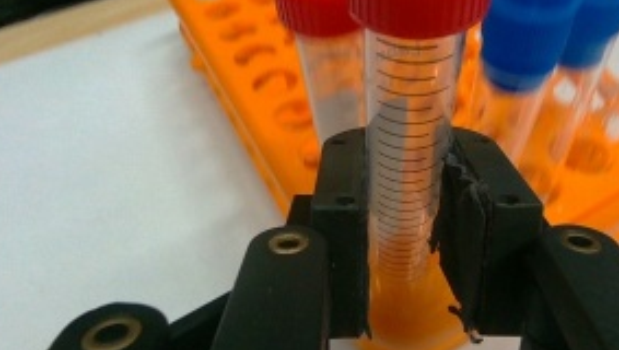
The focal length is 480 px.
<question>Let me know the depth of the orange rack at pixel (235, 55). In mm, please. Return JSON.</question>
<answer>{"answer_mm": 204}</answer>
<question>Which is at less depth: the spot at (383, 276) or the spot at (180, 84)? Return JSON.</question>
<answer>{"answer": "spot at (383, 276)"}</answer>
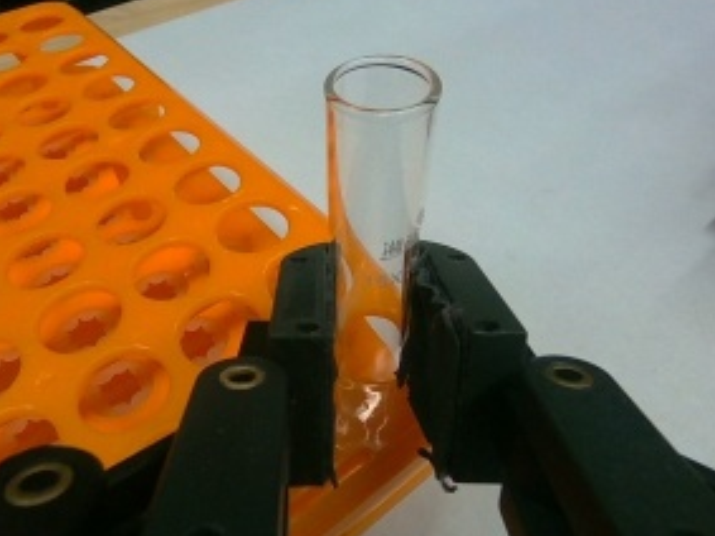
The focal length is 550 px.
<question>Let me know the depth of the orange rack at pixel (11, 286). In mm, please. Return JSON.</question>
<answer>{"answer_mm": 123}</answer>
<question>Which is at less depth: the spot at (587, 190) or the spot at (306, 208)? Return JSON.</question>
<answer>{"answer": "spot at (306, 208)"}</answer>
